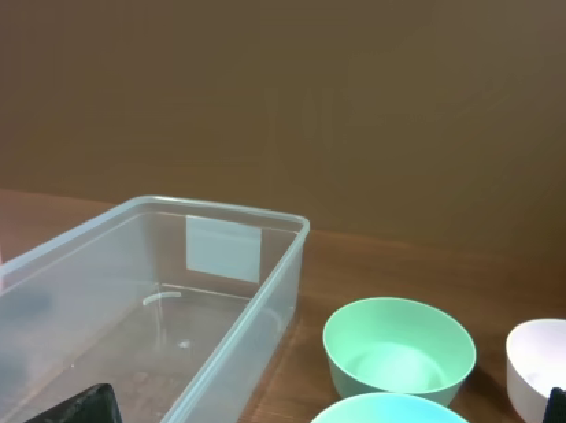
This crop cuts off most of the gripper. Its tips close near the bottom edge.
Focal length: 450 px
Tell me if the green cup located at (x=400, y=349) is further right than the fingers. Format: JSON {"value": true}
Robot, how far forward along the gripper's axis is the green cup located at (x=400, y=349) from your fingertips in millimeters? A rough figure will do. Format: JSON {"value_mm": 252}
